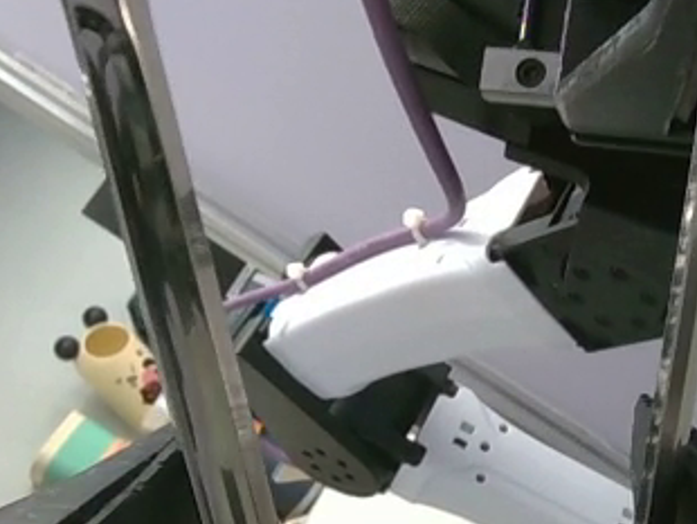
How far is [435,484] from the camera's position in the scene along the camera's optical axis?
0.488 meters

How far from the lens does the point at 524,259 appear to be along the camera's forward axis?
1.014 feet

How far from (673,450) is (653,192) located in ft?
0.568

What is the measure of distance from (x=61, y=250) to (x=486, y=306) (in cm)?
291.3

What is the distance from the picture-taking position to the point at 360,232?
0.817 meters

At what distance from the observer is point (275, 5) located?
2.330ft

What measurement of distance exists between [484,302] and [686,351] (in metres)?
0.238

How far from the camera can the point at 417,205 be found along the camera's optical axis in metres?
0.766

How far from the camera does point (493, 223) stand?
0.337 meters

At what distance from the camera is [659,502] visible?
0.359 ft

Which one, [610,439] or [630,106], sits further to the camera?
[610,439]

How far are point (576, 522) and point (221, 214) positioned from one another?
485 mm

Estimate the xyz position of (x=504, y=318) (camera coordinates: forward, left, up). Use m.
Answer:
(0.342, -0.061, -0.022)

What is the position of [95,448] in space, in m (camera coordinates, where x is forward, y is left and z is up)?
(2.618, 0.717, -0.539)

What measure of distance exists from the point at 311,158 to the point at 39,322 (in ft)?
7.702

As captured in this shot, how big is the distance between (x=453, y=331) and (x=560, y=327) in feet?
0.202

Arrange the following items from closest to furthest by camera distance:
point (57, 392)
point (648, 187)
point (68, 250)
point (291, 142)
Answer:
point (648, 187), point (291, 142), point (57, 392), point (68, 250)

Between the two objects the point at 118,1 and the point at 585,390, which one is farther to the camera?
the point at 585,390

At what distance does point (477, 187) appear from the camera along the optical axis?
72.9 centimetres

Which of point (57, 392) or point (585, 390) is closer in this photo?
point (585, 390)

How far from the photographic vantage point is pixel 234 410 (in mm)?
96

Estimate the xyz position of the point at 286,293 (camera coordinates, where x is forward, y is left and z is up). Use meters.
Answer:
(0.466, 0.031, -0.017)

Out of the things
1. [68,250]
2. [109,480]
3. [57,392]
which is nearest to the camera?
[109,480]
